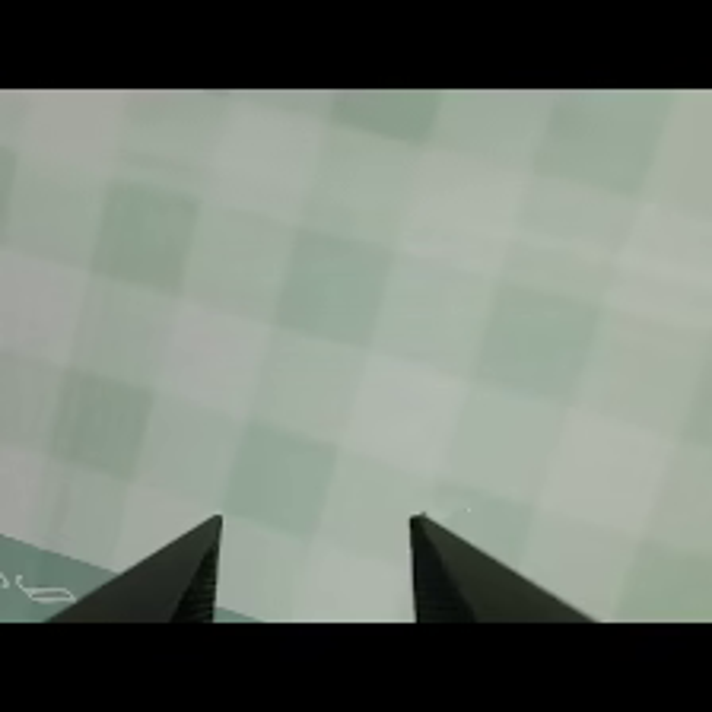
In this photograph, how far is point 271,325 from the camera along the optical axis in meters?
0.29

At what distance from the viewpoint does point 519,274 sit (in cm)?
27.5

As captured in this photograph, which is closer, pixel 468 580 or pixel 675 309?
pixel 468 580

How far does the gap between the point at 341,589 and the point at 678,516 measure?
0.435 ft

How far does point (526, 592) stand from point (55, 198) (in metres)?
0.24

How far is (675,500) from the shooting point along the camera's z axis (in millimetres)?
276

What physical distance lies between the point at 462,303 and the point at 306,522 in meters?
0.11

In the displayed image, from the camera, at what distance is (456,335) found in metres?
0.28

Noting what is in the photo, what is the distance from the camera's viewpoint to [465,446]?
0.28 meters

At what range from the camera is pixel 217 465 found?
0.30m

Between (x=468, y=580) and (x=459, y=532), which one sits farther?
(x=459, y=532)

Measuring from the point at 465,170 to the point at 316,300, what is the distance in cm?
7.4

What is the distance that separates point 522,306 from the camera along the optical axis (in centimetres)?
27.6

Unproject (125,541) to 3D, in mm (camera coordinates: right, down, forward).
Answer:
(-78, 62, 309)

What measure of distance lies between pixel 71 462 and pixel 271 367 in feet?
0.32

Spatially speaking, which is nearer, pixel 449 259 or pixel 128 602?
pixel 128 602

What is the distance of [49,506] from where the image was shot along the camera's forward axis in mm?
313

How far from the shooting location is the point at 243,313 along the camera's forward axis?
29.1 centimetres

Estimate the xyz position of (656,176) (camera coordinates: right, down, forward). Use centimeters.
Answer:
(12.7, -8.0, 26.7)

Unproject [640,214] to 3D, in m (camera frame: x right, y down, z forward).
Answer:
(0.122, -0.067, 0.269)
